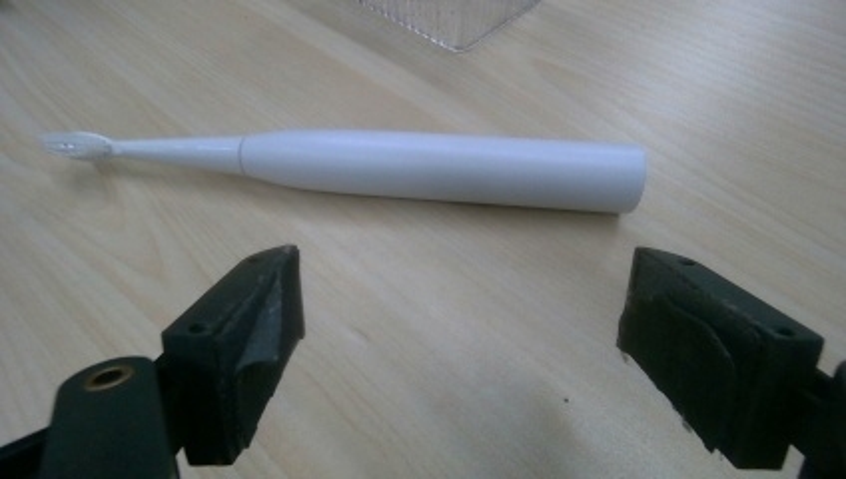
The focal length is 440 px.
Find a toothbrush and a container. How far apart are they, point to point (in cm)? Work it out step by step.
Toothbrush: pixel (400, 168), depth ≈ 16.2 cm
Container: pixel (453, 22), depth ≈ 21.4 cm
Difference in the image plane ≈ 8.4 cm
Depth difference = 21.4 - 16.2 = 5.2 cm
Total distance = sqrt(difference in the image plane^2 + depth difference^2) = sqrt(8.4^2 + 5.2^2) = 9.9 cm
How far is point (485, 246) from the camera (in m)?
0.16
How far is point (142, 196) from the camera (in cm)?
18.1
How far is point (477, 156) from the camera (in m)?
0.16
